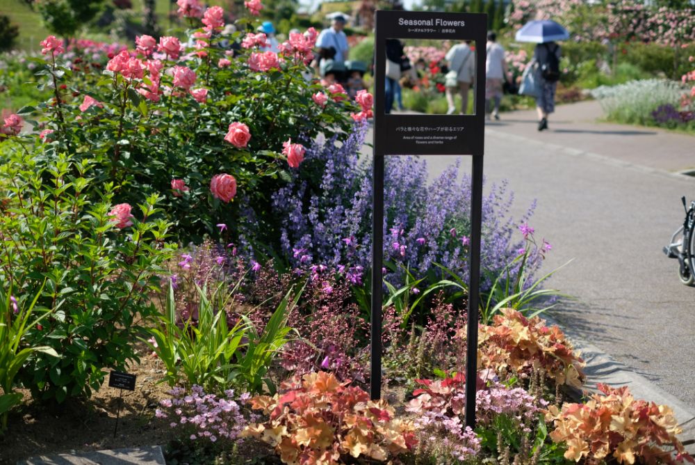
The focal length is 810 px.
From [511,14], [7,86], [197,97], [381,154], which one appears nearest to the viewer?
[381,154]

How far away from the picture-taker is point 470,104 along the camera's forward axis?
1828cm

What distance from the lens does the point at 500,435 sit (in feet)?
10.6

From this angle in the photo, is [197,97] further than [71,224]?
Yes

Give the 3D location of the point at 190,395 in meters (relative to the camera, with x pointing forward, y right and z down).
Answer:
(3.44, -0.67, 0.69)

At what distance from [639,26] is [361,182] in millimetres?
25054

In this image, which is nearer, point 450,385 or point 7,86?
point 450,385

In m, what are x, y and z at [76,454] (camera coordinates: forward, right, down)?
(3.06, -1.03, 0.84)

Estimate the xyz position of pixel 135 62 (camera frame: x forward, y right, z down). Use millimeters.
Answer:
(4109, -1083, -864)

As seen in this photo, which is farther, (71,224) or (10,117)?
(10,117)

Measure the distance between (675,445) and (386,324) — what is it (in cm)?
152

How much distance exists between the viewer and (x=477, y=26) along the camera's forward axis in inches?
127

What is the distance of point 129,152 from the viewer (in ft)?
14.7

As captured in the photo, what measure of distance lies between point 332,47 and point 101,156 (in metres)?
11.3

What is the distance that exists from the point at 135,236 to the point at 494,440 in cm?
173

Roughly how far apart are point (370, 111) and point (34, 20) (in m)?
50.0

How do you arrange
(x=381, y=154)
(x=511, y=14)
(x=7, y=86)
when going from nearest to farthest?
1. (x=381, y=154)
2. (x=7, y=86)
3. (x=511, y=14)

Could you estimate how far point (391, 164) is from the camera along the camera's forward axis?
5324 mm

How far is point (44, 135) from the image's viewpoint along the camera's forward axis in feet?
14.8

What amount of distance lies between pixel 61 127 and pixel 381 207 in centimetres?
217

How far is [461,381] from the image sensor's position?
11.9 ft

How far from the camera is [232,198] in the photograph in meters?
4.51

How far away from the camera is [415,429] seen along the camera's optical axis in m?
3.30
